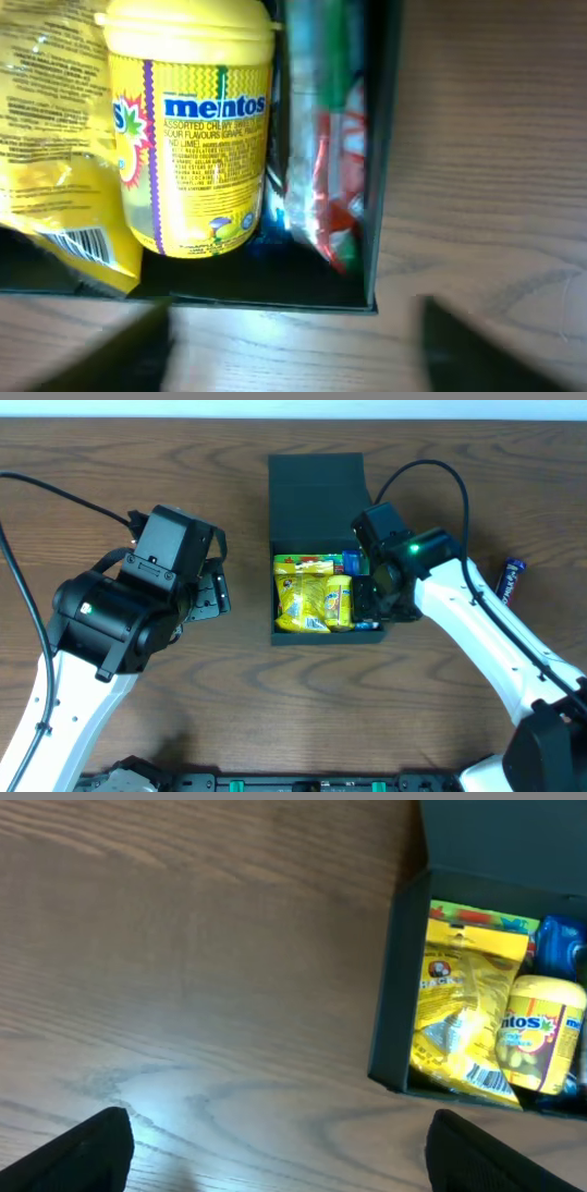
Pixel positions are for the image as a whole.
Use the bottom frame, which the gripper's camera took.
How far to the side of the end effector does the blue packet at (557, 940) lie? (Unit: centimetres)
26.0 right
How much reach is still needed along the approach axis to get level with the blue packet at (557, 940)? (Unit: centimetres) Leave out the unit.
26.7
